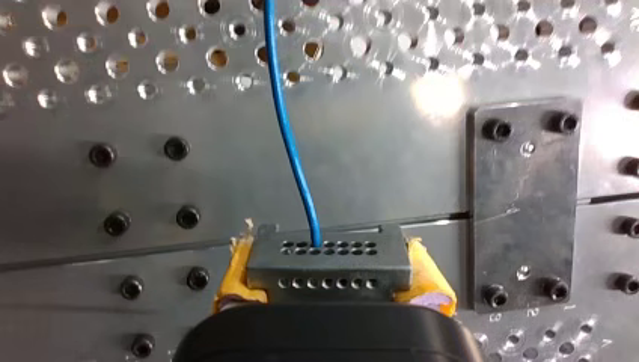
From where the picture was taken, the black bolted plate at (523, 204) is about 21.2 centimeters away.
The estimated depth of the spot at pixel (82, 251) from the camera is 20.3 centimeters.
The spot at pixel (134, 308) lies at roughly 21.2 centimeters from the camera.
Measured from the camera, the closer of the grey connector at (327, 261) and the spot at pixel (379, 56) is the grey connector at (327, 261).
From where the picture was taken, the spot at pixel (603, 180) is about 21.8 centimeters away.
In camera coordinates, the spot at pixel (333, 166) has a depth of 20.4 centimeters.
